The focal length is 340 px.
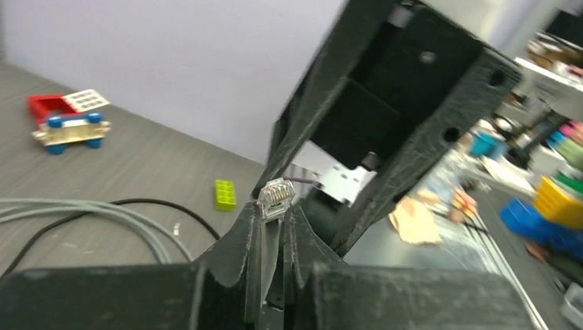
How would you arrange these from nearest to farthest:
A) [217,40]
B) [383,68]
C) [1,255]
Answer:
[383,68]
[1,255]
[217,40]

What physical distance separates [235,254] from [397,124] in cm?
14.1

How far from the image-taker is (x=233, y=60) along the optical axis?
701 mm

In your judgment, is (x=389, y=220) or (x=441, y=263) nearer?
(x=441, y=263)

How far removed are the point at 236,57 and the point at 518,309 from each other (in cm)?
71.9

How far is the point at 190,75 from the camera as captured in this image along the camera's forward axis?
724mm

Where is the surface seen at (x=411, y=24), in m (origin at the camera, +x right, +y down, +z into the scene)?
(0.060, -0.071, 0.173)

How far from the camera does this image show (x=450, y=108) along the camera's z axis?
16.6cm

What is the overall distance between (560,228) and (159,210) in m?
3.718

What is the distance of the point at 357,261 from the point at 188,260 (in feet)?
1.026

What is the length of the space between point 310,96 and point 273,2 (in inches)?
21.74

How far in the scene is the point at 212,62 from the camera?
708 millimetres

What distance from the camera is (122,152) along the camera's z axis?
0.626 meters

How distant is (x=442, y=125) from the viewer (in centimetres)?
16.6

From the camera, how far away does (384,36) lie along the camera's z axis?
0.180 metres

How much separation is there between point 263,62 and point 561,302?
2.960 metres

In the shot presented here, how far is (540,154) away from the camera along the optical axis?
3.918 metres

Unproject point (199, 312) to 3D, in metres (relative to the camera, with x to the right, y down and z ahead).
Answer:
(-0.009, 0.014, 0.031)

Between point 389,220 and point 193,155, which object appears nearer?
point 193,155

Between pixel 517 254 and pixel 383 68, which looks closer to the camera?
pixel 383 68

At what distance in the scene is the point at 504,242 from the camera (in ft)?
9.655

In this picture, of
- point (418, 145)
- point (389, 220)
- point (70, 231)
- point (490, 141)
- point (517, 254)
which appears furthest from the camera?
point (517, 254)

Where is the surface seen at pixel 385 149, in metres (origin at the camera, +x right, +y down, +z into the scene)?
(0.056, -0.009, 0.205)
